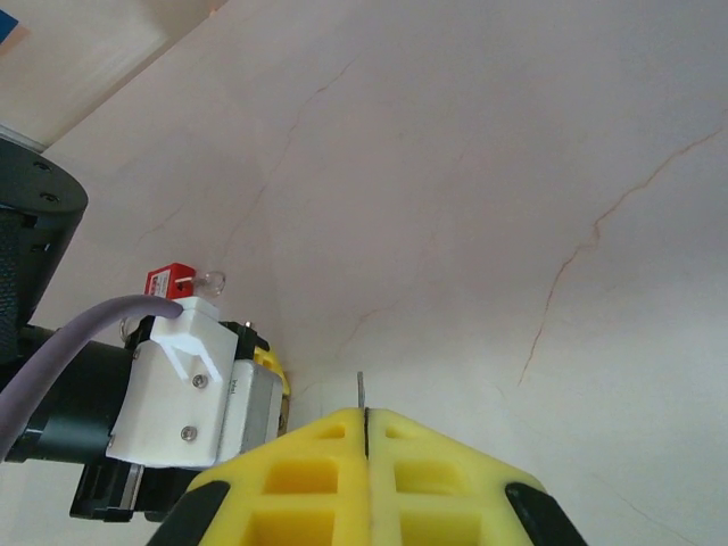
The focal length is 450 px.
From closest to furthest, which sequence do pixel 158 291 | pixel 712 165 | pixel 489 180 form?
pixel 712 165 < pixel 489 180 < pixel 158 291

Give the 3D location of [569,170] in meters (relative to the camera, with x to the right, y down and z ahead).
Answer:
(0.109, -0.054, 0.233)

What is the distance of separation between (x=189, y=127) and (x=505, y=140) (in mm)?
373

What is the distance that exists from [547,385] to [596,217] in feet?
0.28

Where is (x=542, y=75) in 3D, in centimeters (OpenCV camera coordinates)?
(10.6, -11.6, 26.0)

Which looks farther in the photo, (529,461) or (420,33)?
(420,33)

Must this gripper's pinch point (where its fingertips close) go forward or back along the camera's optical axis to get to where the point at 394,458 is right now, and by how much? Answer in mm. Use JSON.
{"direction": "back", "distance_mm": 24}

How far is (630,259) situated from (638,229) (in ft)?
0.05

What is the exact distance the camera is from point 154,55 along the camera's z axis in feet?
2.08

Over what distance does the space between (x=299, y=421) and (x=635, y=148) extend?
243 millimetres

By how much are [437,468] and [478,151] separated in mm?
231

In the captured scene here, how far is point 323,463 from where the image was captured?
7.1 centimetres

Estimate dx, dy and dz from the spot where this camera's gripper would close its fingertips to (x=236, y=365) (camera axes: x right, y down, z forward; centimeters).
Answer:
(-5.3, 0.4, 8.9)

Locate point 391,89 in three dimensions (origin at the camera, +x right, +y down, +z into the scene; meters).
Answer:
(0.022, -0.136, 0.329)

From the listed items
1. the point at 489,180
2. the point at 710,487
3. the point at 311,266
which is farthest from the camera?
the point at 311,266

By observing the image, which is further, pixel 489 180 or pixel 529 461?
pixel 489 180

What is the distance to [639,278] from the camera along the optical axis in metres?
0.20

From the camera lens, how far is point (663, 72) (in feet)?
0.72

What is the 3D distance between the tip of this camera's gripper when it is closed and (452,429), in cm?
14.8

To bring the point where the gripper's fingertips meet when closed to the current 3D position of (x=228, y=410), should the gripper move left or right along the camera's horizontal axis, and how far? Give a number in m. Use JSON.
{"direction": "left", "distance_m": 0.054}

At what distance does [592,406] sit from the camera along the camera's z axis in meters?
0.20

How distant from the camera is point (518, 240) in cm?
23.8

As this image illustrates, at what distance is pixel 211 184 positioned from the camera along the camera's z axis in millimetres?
432

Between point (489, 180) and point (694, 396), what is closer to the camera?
point (694, 396)

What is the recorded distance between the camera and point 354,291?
290 millimetres

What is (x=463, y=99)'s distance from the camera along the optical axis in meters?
0.29

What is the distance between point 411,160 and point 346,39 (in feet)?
0.51
